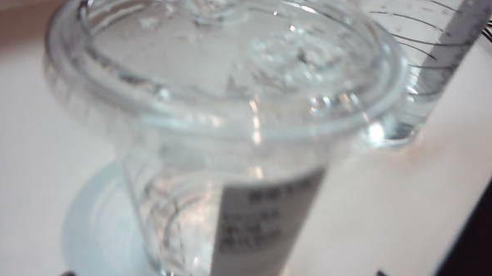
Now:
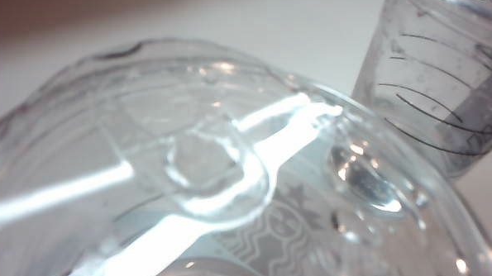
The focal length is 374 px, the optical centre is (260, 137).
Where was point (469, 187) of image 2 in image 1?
[449, 125]
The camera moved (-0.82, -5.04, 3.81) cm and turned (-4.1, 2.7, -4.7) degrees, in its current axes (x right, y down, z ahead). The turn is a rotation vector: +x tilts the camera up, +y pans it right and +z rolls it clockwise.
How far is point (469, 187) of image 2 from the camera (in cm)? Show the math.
Same point in image 1: (449, 125)
Lens distortion: small
With the camera's turn undone = (449, 125) rotated by (4.1, -2.7, 4.7) degrees = (429, 113)
Parallax in y = 113 - 187 = -74 px
Pixels from centre = 113 - 137 = -24 px
Depth = (focal length × move down - pixels from centre × move ahead) / parallax = (374 × (-5.04) - (-24) × 3.81) / (-74) = (-1884.96 - (-91.44)) / (-74) = -1793.52 / (-74) = 24.2 cm
